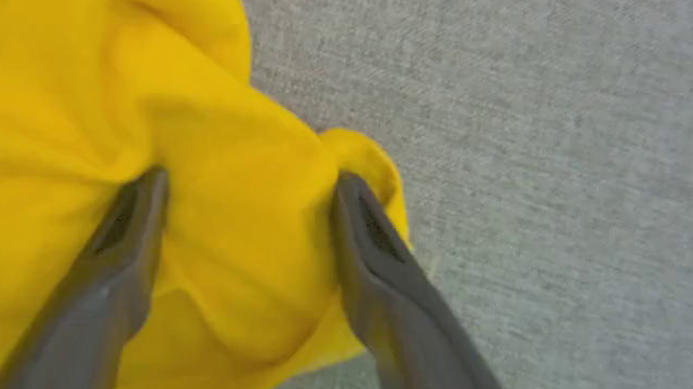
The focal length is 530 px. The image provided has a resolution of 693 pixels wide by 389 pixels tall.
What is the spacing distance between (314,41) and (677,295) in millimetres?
83

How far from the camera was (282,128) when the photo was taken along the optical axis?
0.318 feet

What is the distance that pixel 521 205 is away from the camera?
0.359ft

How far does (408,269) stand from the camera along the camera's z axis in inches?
3.32

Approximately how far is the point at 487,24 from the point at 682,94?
4.1 cm

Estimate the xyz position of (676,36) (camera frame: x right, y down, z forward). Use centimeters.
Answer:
(6.5, -3.2, 11.8)

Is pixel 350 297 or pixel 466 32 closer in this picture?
pixel 350 297

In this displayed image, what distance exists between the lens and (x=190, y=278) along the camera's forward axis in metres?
0.098

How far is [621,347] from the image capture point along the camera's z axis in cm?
11.3

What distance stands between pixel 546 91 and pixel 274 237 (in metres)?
0.059

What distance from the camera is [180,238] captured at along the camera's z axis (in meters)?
0.098

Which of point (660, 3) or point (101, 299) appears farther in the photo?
point (660, 3)

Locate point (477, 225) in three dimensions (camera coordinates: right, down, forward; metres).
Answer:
(0.023, 0.005, 0.107)

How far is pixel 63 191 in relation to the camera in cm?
8.8

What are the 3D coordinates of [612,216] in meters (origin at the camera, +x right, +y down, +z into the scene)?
(0.049, 0.004, 0.113)

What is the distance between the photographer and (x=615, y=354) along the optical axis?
11.3 cm

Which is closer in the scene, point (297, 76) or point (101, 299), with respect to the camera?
point (101, 299)

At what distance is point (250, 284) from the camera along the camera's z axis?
9.9cm

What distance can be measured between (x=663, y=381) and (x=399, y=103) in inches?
2.78

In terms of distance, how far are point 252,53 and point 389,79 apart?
0.087 feet

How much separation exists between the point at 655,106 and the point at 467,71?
0.038 metres
